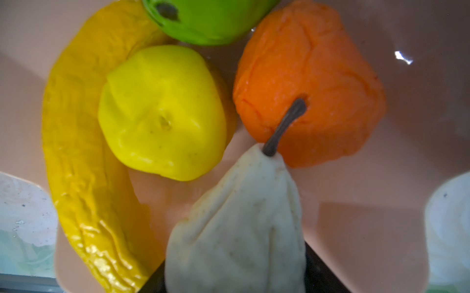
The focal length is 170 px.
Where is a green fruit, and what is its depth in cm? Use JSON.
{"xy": [208, 20], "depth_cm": 6.3}
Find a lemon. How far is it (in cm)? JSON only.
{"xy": [163, 111], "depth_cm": 7.2}
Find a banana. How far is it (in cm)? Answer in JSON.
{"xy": [76, 151], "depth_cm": 8.0}
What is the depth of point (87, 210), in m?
0.08
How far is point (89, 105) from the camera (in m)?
0.08
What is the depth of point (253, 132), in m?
0.08
